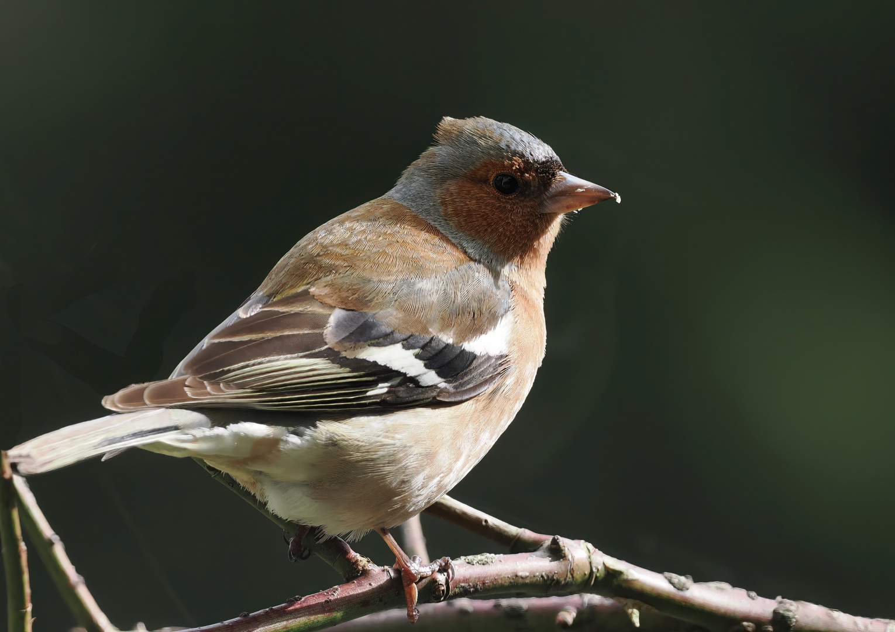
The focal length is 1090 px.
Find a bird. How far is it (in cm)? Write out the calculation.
Pixel: (371, 349)
Edges: (17, 470), (590, 184)
Apparent span = sqrt((590 - 17)^2 + (470 - 184)^2) = 640 px
Physical span ≈ 13.3 cm
Depth = focal length * physical span / apparent span = 1090 * 13.3 / 640 = 22.7 cm
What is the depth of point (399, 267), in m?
0.236
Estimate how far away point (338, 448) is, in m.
0.212
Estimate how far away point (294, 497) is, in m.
0.214
